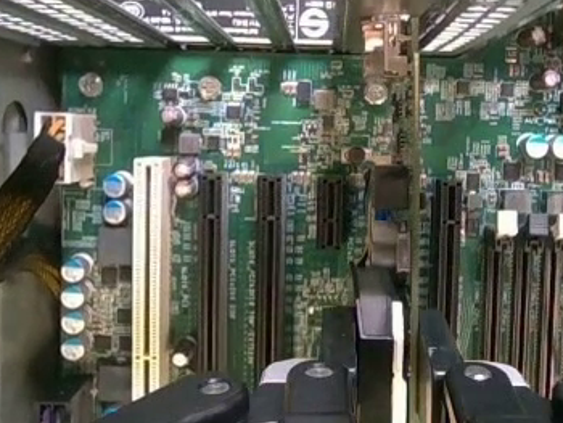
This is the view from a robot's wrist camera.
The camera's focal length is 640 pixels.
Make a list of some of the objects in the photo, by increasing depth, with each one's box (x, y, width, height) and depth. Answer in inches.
1. white PCI slot: [132, 158, 40, 242], 8.4 in
2. black PCIe slot: [429, 180, 34, 161], 8.6 in
3. black PCIe slot: [196, 174, 32, 198], 8.7 in
4. black RAM slot: [315, 175, 31, 74], 8.7 in
5. black PCIe slot: [254, 175, 32, 198], 8.8 in
6. black RAM slot: [481, 228, 29, 134], 8.8 in
7. black RAM slot: [529, 241, 31, 156], 8.9 in
8. black RAM slot: [505, 238, 35, 140], 8.9 in
9. black RAM slot: [518, 240, 29, 154], 8.9 in

